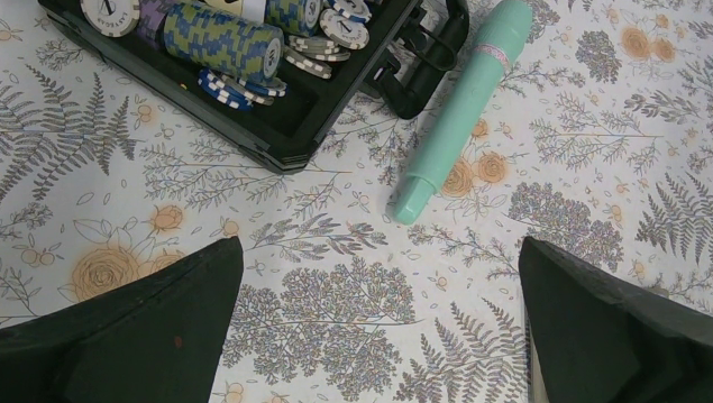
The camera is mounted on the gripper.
Straight-line distance, the open black case at (x=283, y=140) to the spot at pixel (x=576, y=106)? No need to be exact.
about 31 cm
If I drew a straight line from the spot at pixel (x=573, y=155) to the spot at pixel (x=496, y=56), how long would it be? No need to be exact.
about 13 cm
Tell me the distance from the viewpoint to the open black case at (x=283, y=140). No need to be exact.
about 34 cm
Tell me the distance between the camera and the spot at pixel (x=382, y=139). No need to be exact.
about 41 cm
Along the viewing direction, how far away is the spot at pixel (x=573, y=155)? No need to be exact.
about 46 cm
